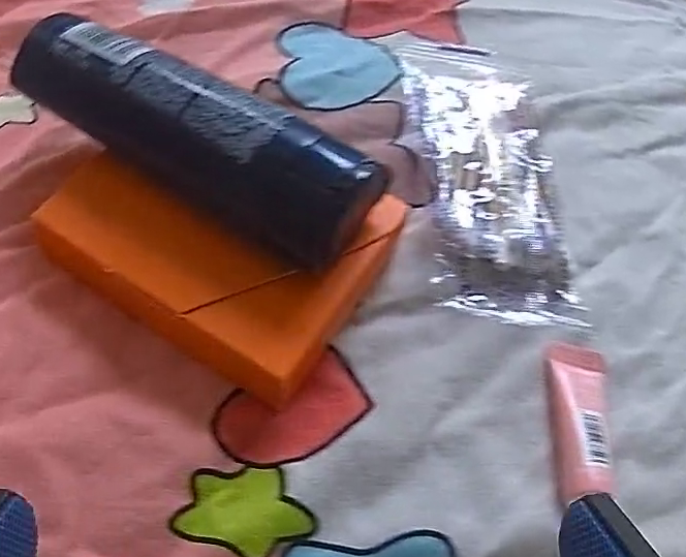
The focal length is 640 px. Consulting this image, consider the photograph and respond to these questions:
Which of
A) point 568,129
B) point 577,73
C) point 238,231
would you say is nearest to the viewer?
point 238,231

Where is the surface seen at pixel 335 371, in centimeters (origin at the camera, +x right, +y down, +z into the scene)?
(-0.2, 2.9, 19.6)

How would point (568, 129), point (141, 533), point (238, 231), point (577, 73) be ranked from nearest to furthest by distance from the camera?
1. point (141, 533)
2. point (238, 231)
3. point (568, 129)
4. point (577, 73)

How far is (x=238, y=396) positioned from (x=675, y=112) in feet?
0.887

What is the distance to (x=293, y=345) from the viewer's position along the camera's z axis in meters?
0.175

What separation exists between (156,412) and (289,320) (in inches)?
1.90

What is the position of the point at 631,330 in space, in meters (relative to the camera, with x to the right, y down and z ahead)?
(0.109, 0.018, 0.222)

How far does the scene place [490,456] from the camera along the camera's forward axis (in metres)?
0.188

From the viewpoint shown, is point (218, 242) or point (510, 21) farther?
point (510, 21)

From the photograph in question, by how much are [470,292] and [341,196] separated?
72 millimetres

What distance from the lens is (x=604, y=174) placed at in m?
0.266

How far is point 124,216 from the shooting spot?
189 mm

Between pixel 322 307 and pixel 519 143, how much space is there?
12.1cm

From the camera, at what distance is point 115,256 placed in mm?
182

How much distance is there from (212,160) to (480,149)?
117 millimetres

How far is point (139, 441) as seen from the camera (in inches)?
6.82

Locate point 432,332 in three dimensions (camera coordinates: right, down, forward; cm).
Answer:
(3.0, 1.8, 20.9)

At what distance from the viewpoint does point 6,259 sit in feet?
0.643

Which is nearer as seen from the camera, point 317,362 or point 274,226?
point 274,226

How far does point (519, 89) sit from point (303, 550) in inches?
8.63

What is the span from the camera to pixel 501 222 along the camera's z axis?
226 mm

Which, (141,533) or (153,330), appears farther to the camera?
(153,330)

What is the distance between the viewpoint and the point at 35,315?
0.188 meters
